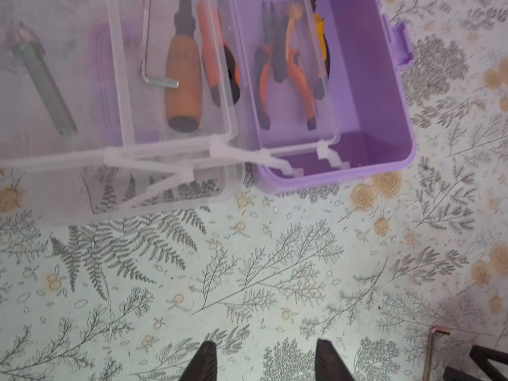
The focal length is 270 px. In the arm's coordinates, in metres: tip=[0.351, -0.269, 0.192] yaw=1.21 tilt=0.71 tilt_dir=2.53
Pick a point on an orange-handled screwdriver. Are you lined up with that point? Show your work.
Orange-handled screwdriver: at (184, 74)
Spot straight below the gripper: (226, 298)
Offset right in the picture ≈ -0.042 m
Offset up in the picture ≈ 0.154 m
Picture right, in the arm's axes = (cos(yaw), sin(yaw)) = (cos(1.21), sin(1.21)) = (0.353, 0.936)
Picture up, in the arm's axes = (-sin(yaw), cos(yaw)) = (-0.936, 0.353)
Move = offset right × picture right + offset up × picture up = -0.042 × (0.353, 0.936) + 0.154 × (-0.936, 0.353) = (-0.159, 0.015) m
Goal = tip + move = (0.351, -0.269) + (-0.159, 0.015) = (0.192, -0.254) m
Distance to move = √((-0.159)² + 0.015²) = 0.160 m
Lined up (within 0.02 m)? 0.160 ≥ 0.02, so no
